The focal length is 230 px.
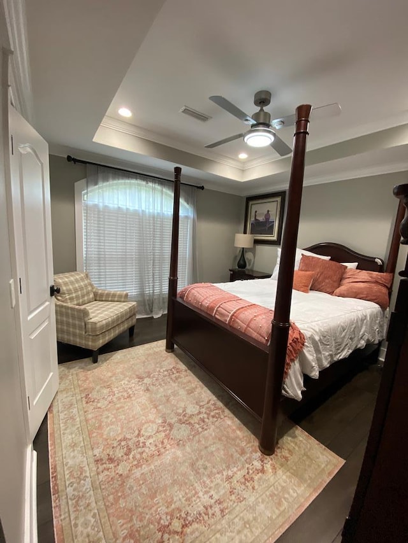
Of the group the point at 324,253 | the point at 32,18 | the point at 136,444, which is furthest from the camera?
the point at 324,253

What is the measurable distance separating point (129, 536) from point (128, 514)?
9 centimetres

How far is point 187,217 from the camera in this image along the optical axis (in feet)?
13.8

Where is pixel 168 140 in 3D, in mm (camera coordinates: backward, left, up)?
(-3104, 483, 1792)

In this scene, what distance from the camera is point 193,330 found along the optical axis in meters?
2.36

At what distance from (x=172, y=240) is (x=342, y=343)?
193cm

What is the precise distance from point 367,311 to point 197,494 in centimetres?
215

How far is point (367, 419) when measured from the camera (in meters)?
1.90

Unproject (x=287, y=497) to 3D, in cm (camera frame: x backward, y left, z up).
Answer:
(-130, -48, -129)

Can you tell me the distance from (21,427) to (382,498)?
1612 mm

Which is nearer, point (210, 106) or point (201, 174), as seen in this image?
point (210, 106)

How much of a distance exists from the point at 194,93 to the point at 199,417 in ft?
9.34

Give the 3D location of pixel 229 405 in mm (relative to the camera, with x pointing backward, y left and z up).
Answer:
(-1984, -220, -1174)

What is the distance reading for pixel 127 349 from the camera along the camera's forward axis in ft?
9.25

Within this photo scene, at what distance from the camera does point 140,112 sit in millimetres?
2504

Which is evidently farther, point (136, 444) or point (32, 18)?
point (136, 444)

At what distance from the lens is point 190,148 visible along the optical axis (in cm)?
331

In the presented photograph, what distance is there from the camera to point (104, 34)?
4.18 ft

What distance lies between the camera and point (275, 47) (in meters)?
1.57

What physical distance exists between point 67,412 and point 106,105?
2576 millimetres

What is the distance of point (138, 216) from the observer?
12.0ft

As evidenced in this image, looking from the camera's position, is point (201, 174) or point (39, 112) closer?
point (39, 112)

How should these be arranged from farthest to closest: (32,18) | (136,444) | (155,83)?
(155,83) → (136,444) → (32,18)
